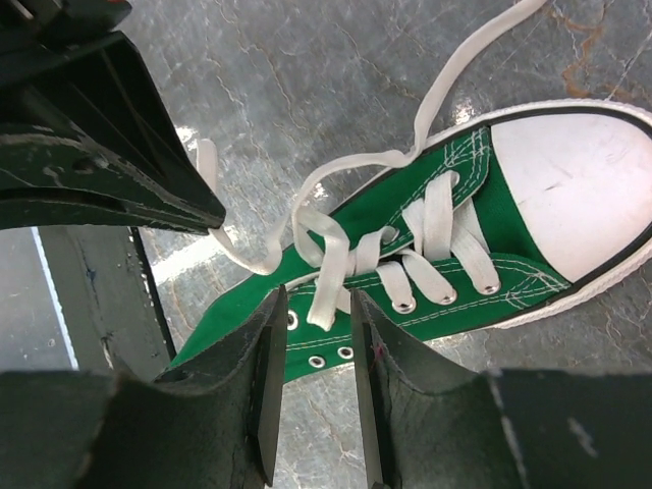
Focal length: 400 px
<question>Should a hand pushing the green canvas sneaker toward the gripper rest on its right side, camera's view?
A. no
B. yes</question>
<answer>B</answer>
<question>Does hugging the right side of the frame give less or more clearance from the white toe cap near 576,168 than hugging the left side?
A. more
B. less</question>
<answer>B</answer>
